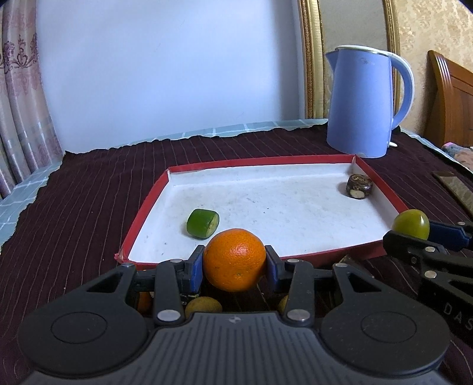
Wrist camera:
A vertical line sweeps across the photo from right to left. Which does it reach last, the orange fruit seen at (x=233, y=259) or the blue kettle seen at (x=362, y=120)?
The orange fruit.
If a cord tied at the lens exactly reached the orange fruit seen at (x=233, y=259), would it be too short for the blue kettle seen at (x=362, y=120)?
Yes.
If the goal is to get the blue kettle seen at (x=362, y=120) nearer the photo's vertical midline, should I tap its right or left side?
Right.
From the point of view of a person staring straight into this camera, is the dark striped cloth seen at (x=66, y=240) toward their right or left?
Right.
